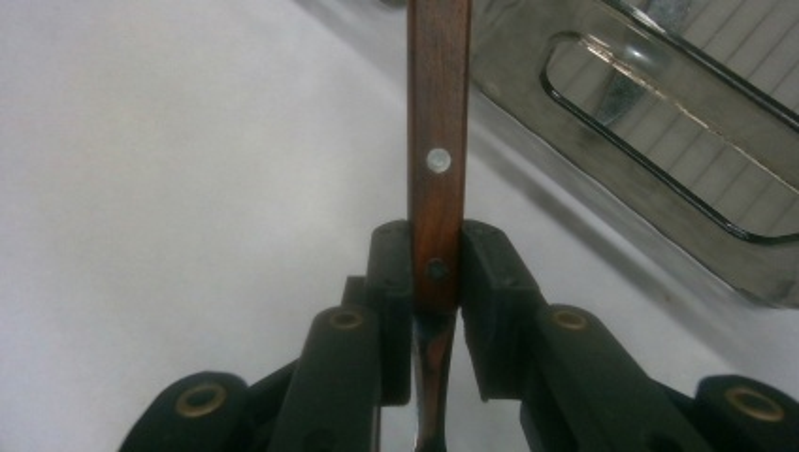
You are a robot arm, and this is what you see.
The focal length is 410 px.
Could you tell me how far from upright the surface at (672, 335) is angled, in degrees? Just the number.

90

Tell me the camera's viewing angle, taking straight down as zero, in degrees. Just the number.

10

